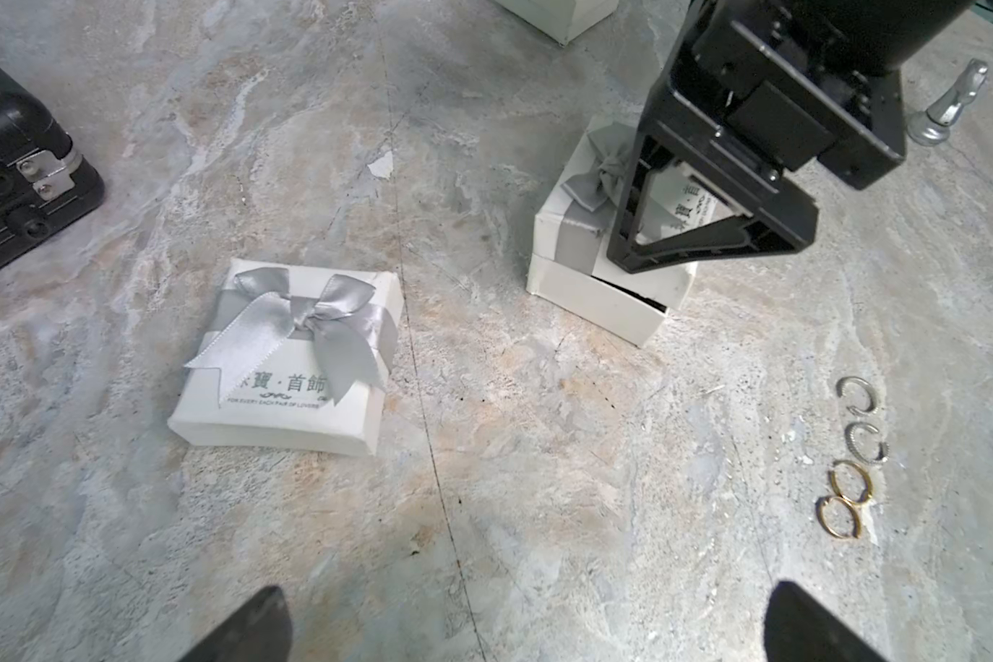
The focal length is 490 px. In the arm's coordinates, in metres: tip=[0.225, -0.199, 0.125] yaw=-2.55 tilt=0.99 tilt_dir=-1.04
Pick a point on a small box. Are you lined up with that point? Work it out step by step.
Small box: pixel (563, 16)
Going straight down, the gripper lands at: (500, 608)
Offset right in the picture ≈ 0.035 m
Offset up in the picture ≈ 0.357 m
Picture right, in the arm's axes = (cos(yaw), sin(yaw)) = (cos(-2.55), sin(-2.55)) = (-0.830, -0.558)
Picture up, in the arm's axes = (-sin(yaw), cos(yaw)) = (0.558, -0.830)
Move = offset right * picture right + offset up * picture up = 0.035 * (-0.830, -0.558) + 0.357 * (0.558, -0.830) = (0.170, -0.316) m
Goal = tip + move = (0.225, -0.199) + (0.170, -0.316) = (0.395, -0.515) m
Distance to move = sqrt(0.170^2 + (-0.316)^2) = 0.359 m
Lined up (within 0.02 m)? 0.359 >= 0.02, so no
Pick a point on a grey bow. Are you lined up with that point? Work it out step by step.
Grey bow: pixel (346, 323)
Going straight down, the gripper lands at: (500, 608)
Offset right in the picture ≈ -0.070 m
Offset up in the picture ≈ 0.099 m
Picture right, in the arm's axes = (cos(yaw), sin(yaw)) = (cos(-2.55), sin(-2.55)) = (-0.830, -0.558)
Picture up, in the arm's axes = (-sin(yaw), cos(yaw)) = (0.558, -0.830)
Move = offset right * picture right + offset up * picture up = -0.070 * (-0.830, -0.558) + 0.099 * (0.558, -0.830) = (0.113, -0.043) m
Goal = tip + move = (0.225, -0.199) + (0.113, -0.043) = (0.338, -0.242) m
Distance to move = sqrt(0.113^2 + (-0.043)^2) = 0.121 m
Lined up (within 0.02 m)? 0.121 >= 0.02, so no
